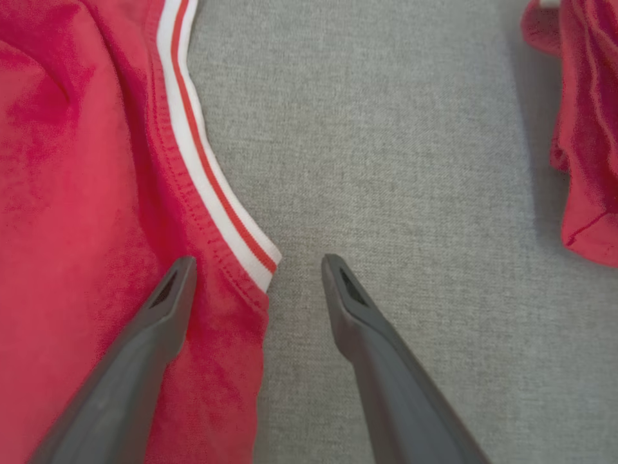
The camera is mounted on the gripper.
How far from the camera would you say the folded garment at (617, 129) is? around 0.117 m
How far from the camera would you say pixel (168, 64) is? around 0.132 m
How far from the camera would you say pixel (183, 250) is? around 0.111 m
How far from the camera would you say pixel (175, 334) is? around 0.079 m
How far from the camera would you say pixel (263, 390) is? around 0.112 m
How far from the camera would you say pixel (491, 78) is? around 0.162 m
